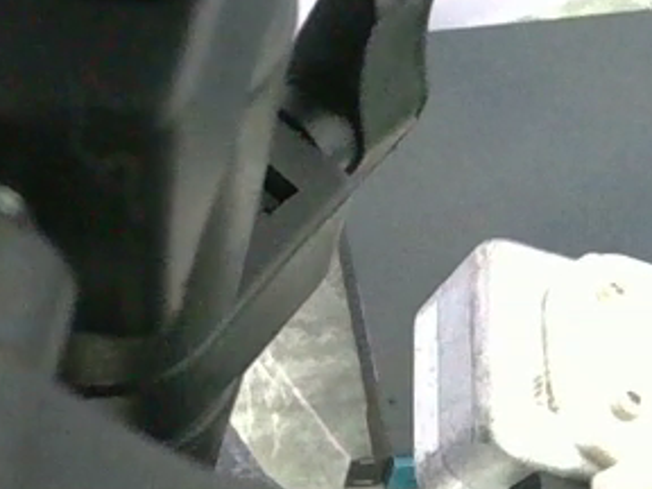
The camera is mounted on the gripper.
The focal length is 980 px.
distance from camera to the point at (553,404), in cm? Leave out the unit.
15
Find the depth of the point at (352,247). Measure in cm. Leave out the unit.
57
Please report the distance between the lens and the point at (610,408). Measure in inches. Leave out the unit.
6
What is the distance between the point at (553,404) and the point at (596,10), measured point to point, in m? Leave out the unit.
0.64
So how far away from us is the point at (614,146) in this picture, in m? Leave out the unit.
0.62
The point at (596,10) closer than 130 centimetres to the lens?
yes
